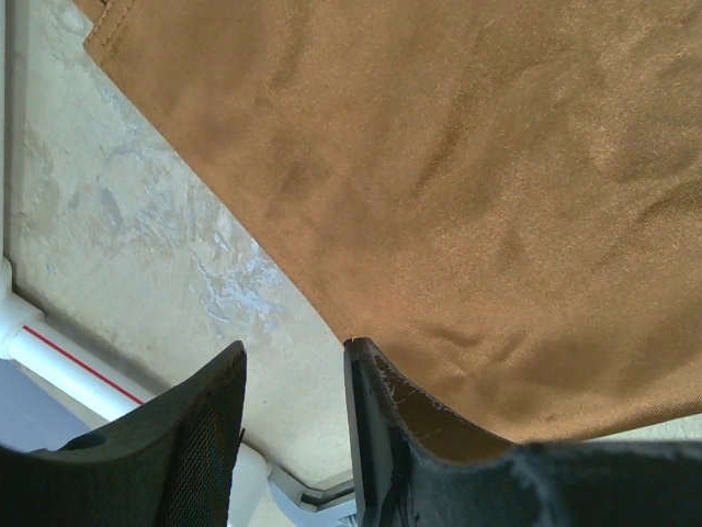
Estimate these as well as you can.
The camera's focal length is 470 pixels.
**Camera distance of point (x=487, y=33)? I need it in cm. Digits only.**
13.2

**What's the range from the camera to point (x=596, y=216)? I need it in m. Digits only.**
0.148

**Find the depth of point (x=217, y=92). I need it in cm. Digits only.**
16.6

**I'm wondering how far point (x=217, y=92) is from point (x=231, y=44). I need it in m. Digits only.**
0.018

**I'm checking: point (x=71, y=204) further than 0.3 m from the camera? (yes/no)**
No.

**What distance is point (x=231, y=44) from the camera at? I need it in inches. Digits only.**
6.1

